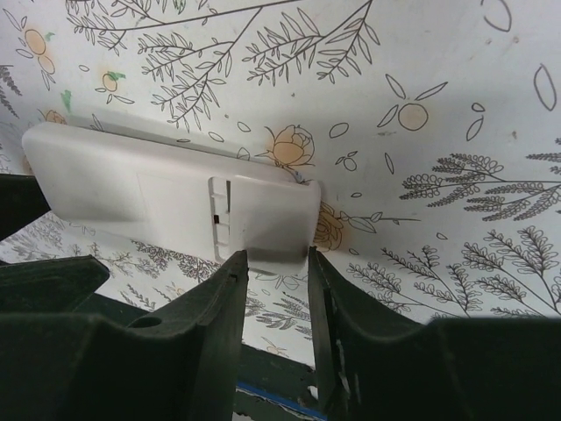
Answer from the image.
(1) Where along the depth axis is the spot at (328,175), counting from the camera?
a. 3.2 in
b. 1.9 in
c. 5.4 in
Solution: c
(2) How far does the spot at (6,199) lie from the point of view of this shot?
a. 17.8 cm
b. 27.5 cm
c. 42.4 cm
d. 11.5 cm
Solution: a
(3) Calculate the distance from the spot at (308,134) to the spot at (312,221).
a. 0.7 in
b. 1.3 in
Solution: b
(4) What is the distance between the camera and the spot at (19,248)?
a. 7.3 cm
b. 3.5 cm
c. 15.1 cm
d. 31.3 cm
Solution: d
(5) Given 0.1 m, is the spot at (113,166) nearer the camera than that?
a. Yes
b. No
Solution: b
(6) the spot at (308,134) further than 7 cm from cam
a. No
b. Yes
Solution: b
